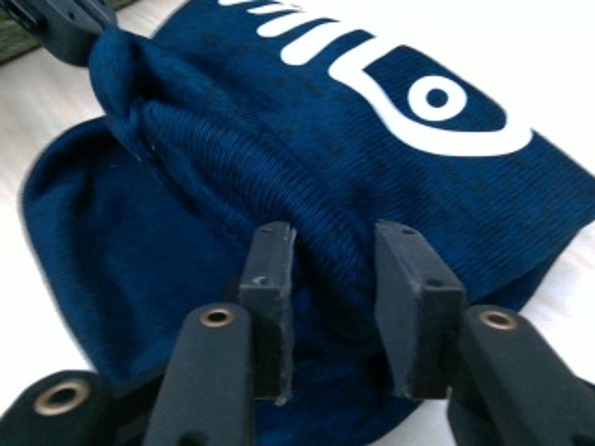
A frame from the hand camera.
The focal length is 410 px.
nearest to cam (the surface at 255,261|the surface at 190,147)	The surface at 255,261
the surface at 449,54 range from camera	0.245 m
depth to the surface at 369,52	0.166 m
the surface at 190,147–the surface at 449,54 distance	0.188 m
distance camera to the surface at 93,121	0.209 m
depth to the surface at 183,240	0.184 m
sensor-to-surface at 153,359 distance	0.148 m
true distance the surface at 93,121 to the surface at 183,240	0.085 m
